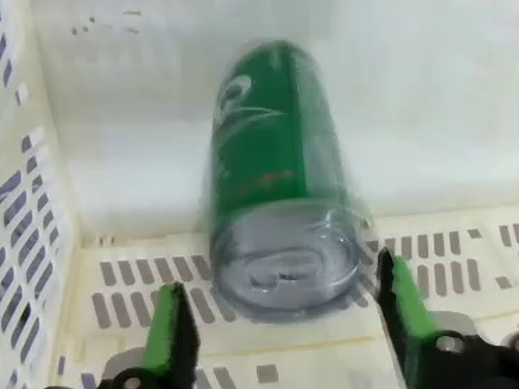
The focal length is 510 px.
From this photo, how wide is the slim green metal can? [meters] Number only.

0.045

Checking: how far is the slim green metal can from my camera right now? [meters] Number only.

0.166

